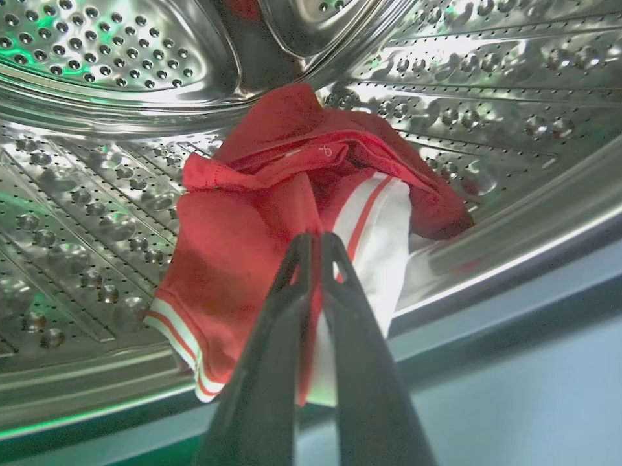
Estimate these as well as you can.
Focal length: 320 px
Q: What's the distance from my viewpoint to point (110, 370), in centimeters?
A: ~14.4 centimeters
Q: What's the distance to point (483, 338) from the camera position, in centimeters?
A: ~14.3 centimeters
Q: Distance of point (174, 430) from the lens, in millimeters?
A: ~142 millimeters
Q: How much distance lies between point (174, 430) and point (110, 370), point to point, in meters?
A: ~0.039 meters
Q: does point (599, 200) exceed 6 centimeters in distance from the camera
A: Yep
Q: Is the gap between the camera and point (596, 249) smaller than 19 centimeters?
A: Yep
